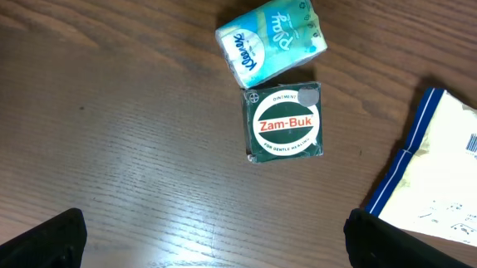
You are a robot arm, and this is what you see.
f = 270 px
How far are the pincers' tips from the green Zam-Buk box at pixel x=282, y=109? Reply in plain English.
The distance from the fingertips to the green Zam-Buk box at pixel x=282, y=109 is 5.8 inches.

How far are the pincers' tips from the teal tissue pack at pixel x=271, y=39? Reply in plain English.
The distance from the fingertips to the teal tissue pack at pixel x=271, y=39 is 6.1 inches.

